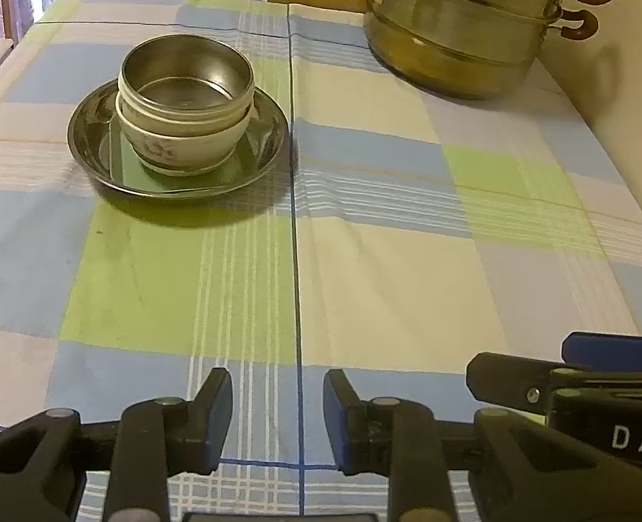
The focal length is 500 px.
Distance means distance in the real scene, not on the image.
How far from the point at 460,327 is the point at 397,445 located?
33.2 centimetres

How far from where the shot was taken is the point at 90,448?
3.38 inches

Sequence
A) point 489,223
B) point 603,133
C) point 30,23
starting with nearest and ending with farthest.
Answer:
point 489,223 → point 603,133 → point 30,23

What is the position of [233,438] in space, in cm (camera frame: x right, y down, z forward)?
(-5.6, 11.7, 30.9)

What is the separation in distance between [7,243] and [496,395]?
1.270ft

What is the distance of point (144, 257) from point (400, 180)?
0.879 ft

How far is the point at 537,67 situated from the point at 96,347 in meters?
0.834

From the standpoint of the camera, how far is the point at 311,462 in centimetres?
30.9

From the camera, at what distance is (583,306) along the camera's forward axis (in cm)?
44.3

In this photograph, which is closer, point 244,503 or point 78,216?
point 244,503

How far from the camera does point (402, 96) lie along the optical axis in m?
0.620

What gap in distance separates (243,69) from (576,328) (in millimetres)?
389

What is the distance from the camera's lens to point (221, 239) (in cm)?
41.6

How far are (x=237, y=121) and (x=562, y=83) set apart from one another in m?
0.652

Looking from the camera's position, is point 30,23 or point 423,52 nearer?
point 423,52

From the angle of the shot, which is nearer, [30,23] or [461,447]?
[461,447]

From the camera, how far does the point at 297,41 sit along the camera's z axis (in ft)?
2.209

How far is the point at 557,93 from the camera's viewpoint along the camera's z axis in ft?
2.430

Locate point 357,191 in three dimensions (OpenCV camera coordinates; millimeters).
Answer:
(36, -68, 483)

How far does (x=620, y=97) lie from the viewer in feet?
2.048

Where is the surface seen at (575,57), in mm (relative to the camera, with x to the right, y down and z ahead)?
(448, -347, 728)

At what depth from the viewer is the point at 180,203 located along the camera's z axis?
430 millimetres

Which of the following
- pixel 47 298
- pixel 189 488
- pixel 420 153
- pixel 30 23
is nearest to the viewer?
pixel 189 488
